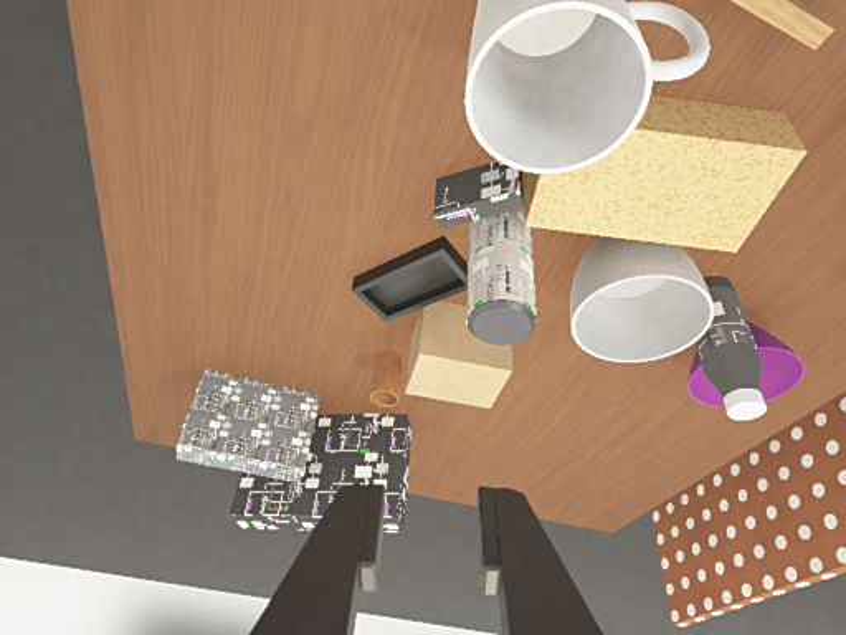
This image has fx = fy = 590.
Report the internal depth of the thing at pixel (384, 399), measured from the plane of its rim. about 5.6 cm
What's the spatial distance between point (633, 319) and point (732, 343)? about 9.4 cm
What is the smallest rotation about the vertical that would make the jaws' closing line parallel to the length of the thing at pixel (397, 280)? about 34°
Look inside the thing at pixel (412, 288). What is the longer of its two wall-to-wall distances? about 9.9 cm
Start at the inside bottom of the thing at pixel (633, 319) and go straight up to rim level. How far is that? about 6.9 cm
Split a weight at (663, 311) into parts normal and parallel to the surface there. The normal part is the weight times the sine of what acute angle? about 13°
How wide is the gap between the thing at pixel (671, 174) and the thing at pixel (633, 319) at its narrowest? about 1.2 cm
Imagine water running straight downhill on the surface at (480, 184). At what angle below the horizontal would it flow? about 90°
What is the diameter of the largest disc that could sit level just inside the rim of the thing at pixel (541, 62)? about 9.0 cm
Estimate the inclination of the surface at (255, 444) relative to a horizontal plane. about 90°
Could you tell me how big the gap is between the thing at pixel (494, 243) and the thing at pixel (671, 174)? about 0.8 cm
